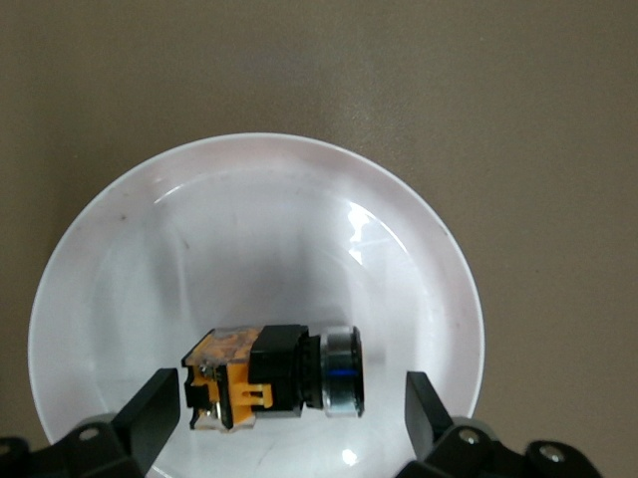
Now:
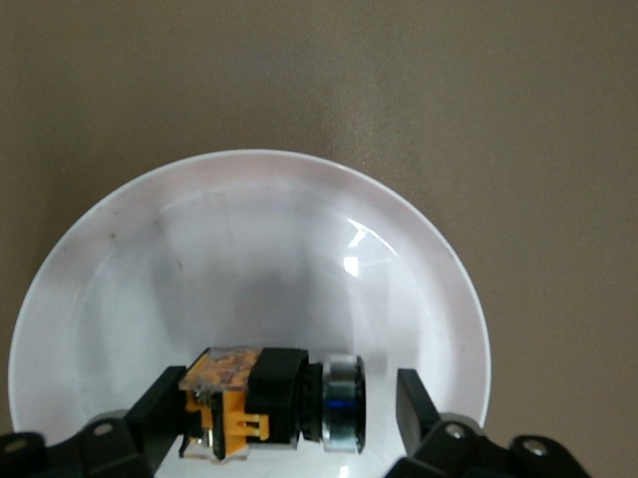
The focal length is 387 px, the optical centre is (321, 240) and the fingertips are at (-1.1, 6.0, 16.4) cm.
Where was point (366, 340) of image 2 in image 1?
[364, 316]
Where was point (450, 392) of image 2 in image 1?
[445, 367]
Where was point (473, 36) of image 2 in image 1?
[465, 23]
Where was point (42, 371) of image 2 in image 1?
[58, 357]
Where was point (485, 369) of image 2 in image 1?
[480, 346]
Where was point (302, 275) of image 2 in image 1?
[302, 255]
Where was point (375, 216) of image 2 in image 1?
[372, 198]
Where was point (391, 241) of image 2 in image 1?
[388, 222]
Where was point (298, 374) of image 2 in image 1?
[297, 346]
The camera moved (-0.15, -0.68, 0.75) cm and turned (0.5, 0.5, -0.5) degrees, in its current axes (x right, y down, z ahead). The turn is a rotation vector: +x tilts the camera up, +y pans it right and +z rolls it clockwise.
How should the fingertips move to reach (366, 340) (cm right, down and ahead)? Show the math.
Same point in image 1: (364, 316)
Lens distortion: small
Without the rotation = (364, 316) rotated by (-0.5, -0.5, 0.5) degrees = (360, 320)
Parallax in y = 320 - 340 = -20 px
Pixels from centre = 320 - 240 = 80 px
Depth = (focal length * move down - pixels from centre * move ahead) / parallax = (387 * (-0.68) - 80 * 0.75) / (-20) = (-263.16 - 60) / (-20) = -323.16 / (-20) = 16.2 cm
Right of the camera = (x - centre x) * depth / focal length = (366 - 321) * 16.2 / 387 = 1.9 cm
Down from the camera = (y - centre y) * depth / focal length = (340 - 240) * 16.2 / 387 = 4.2 cm
Offset = (right, down, depth) - fingertips = (1.9, 4.2, 16.2) - (-1.1, 6.0, 16.4) = (3.0, -1.8, -0.2) cm
Would closing now pinch that exact spot? maybe
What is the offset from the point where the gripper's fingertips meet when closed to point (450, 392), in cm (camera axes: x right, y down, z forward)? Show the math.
Same point in image 1: (445, 367)
Lens distortion: small
Without the rotation = (445, 367) rotated by (-0.5, -0.5, 0.5) degrees = (441, 371)
Parallax in y = 371 - 392 = -21 px
Pixels from centre = 371 - 240 = 131 px
Depth = (focal length * move down - pixels from centre * move ahead) / parallax = (387 * (-0.68) - 131 * 0.75) / (-21) = (-263.16 - 98.25) / (-21) = -361.41 / (-21) = 17.2 cm
Right of the camera = (x - centre x) * depth / focal length = (450 - 321) * 17.2 / 387 = 5.7 cm
Down from the camera = (y - centre y) * depth / focal length = (392 - 240) * 17.2 / 387 = 6.8 cm
Offset = (right, down, depth) - fingertips = (5.7, 6.8, 17.2) - (-1.1, 6.0, 16.4) = (6.8, 0.8, 0.8) cm
Would closing now pinch that exact spot? no
